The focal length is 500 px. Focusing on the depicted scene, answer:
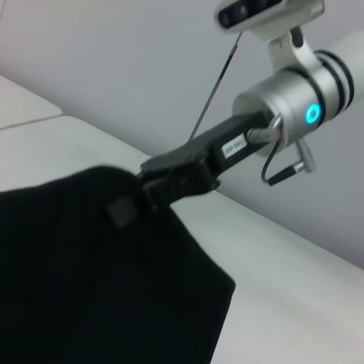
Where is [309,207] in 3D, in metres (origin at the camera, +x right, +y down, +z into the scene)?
(0.204, 0.041, 0.834)

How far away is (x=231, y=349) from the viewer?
446mm

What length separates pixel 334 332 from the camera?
1.851ft

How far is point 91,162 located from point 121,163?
0.207 feet

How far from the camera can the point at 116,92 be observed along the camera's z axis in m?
0.845

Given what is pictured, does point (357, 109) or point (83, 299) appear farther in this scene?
point (357, 109)

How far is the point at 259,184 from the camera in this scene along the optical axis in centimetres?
83.8

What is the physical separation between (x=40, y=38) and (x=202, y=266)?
0.529 m

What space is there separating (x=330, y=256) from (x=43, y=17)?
23.53 inches

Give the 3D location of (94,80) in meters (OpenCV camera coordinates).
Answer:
(-0.147, -0.172, 0.846)

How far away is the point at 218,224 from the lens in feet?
2.289

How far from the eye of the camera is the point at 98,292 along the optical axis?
40.6 centimetres

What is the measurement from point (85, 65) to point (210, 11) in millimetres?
224

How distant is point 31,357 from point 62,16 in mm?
642

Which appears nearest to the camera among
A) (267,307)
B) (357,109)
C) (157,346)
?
(157,346)

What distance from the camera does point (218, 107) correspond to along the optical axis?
0.817 metres

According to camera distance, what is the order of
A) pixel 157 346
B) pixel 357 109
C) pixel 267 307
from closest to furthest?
pixel 157 346 → pixel 267 307 → pixel 357 109

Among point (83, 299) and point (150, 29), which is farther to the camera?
point (150, 29)

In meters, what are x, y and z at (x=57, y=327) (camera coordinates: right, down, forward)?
(-0.088, 0.104, 0.355)

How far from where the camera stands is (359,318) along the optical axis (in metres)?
0.630

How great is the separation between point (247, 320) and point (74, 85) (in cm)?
52.5

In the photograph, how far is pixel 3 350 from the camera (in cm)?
31.9

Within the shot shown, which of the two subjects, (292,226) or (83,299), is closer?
(83,299)
